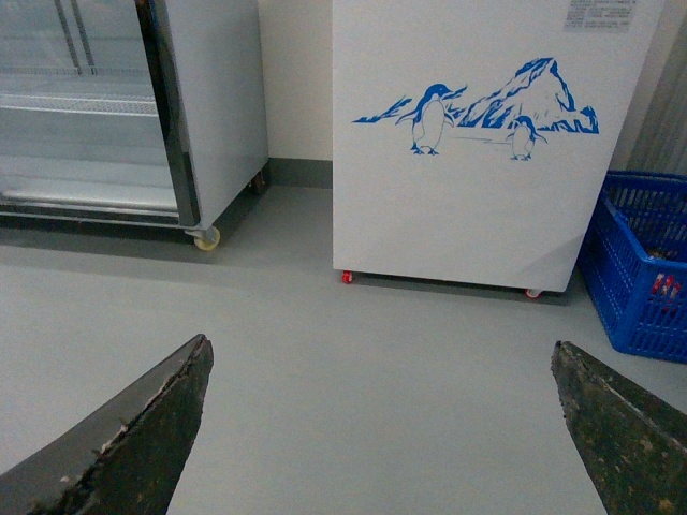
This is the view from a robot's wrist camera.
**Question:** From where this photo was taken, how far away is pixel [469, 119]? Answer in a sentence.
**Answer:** Measured from the camera, pixel [469, 119] is 0.725 m away.

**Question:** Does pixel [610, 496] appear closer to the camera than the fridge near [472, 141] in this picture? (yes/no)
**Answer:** Yes.

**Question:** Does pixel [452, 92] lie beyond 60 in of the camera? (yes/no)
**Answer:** No.

